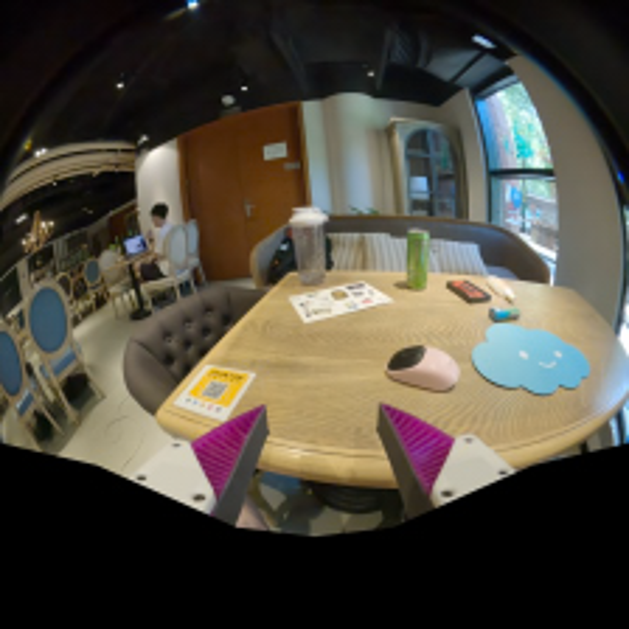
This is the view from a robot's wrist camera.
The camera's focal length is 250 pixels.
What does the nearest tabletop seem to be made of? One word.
Wood
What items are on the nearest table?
Clear bottle, green can, computer mouse, cloud-shaped mat, QR code card, sticker sheet, and a few small items.
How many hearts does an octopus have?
An octopus has three hearts.
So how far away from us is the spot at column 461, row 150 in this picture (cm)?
198 centimeters
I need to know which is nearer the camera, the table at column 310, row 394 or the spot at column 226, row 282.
the table at column 310, row 394
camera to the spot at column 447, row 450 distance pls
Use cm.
9 centimeters
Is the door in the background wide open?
No, it's closed.
